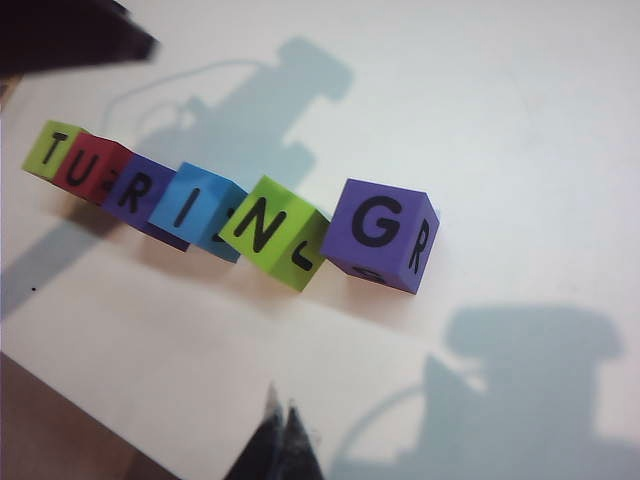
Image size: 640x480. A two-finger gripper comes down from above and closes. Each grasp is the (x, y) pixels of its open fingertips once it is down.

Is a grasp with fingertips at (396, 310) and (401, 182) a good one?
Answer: Yes

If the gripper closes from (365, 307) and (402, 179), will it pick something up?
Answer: Yes

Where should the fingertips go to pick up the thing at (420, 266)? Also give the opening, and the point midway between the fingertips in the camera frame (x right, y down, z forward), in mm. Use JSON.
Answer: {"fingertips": [[338, 285], [433, 195]], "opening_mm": 82, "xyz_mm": [38, 2, 287]}

